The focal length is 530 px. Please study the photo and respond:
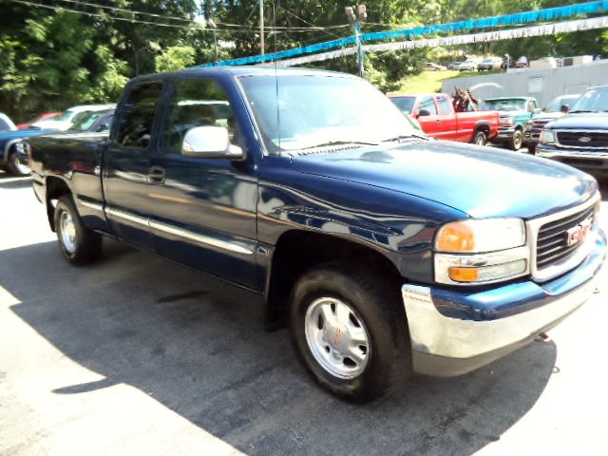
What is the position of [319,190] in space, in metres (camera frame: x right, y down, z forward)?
(0.08, -0.20, 2.80)

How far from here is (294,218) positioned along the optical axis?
292cm

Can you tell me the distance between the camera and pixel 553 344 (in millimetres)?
3545

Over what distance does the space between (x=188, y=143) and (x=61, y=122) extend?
11540 mm

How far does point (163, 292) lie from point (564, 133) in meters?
7.07

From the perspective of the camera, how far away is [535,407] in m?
2.85

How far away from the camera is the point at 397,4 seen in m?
36.3

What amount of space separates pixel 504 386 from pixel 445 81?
33884 millimetres

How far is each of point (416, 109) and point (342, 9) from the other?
2662 centimetres

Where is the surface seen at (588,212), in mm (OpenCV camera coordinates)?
(1659, -91, 3090)

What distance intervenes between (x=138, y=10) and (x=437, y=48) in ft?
83.4

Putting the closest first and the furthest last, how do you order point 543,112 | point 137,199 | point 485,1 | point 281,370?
point 281,370 → point 137,199 → point 543,112 → point 485,1

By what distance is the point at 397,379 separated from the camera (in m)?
2.71

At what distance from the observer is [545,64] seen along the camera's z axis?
114ft

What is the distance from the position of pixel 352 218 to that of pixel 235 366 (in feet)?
4.56

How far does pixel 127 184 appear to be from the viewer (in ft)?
13.9

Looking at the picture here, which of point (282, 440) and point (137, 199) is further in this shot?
point (137, 199)

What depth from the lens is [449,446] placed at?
2562mm

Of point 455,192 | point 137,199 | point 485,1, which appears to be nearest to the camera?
point 455,192

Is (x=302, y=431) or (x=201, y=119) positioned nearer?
(x=302, y=431)

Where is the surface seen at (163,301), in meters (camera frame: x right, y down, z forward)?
(-1.20, 0.63, 4.53)

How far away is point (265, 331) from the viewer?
3.59m

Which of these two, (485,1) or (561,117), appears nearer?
(561,117)
